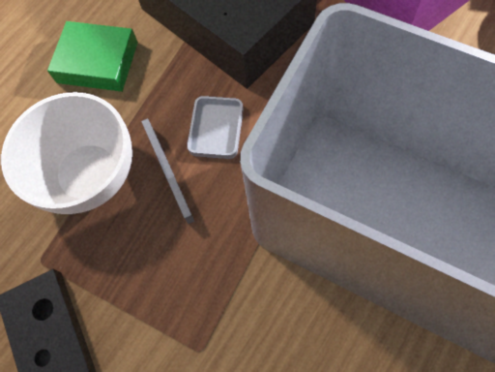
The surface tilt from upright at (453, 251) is 90°.
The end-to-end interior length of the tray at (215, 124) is 73 mm.
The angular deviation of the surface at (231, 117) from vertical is 90°.
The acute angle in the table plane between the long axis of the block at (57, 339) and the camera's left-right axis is 63°.
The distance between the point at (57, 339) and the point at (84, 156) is 218 mm.
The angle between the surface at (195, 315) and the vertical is 90°.
